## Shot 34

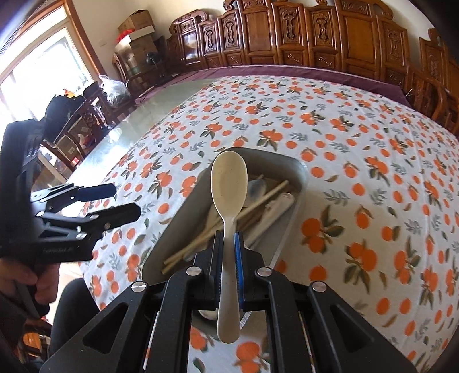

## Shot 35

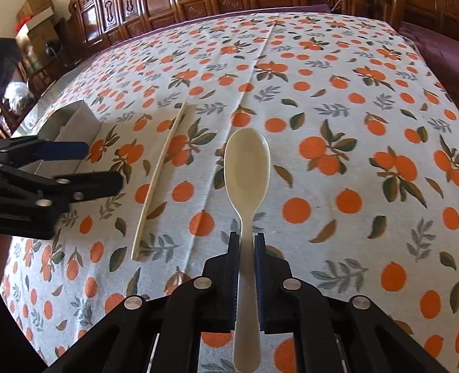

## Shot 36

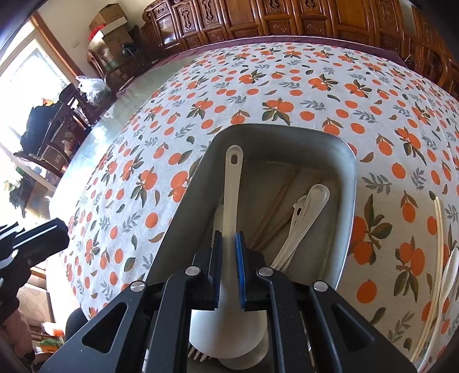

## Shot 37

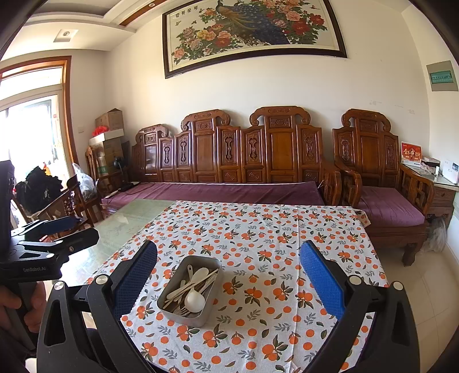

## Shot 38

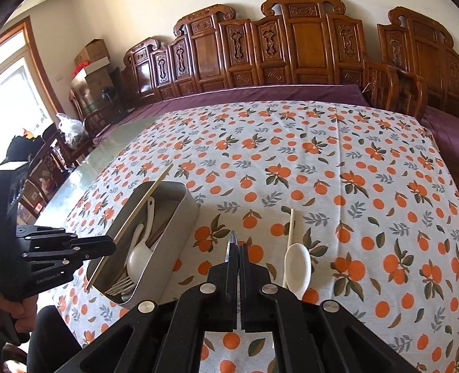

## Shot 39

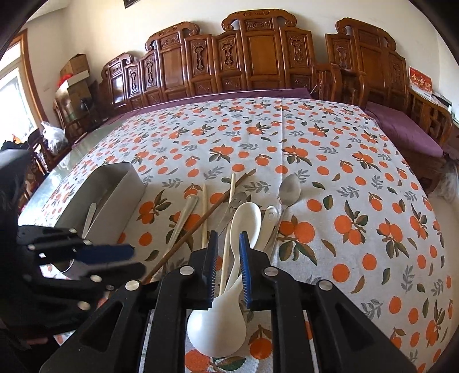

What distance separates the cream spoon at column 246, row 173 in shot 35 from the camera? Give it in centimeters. The camera is 14.8 centimetres from the cream spoon at column 246, row 173 in shot 35.
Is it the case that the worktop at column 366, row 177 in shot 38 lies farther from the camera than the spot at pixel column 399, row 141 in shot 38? no
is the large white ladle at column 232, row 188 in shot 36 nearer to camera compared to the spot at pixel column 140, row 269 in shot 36 yes
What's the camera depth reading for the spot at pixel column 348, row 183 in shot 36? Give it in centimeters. 11.1 centimetres from the camera.
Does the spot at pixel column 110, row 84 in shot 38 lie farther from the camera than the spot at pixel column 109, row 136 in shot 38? yes
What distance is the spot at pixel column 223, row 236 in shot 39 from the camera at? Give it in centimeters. About 20.1 centimetres.
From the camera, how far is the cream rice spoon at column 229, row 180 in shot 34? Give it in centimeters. 15.0 centimetres or so.
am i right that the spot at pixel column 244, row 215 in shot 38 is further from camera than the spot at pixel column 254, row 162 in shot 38 no
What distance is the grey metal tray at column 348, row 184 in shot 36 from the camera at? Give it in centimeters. 11.3 centimetres.
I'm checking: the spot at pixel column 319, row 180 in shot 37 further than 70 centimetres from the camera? yes
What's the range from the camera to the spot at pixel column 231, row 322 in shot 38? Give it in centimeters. 6.2 centimetres from the camera.
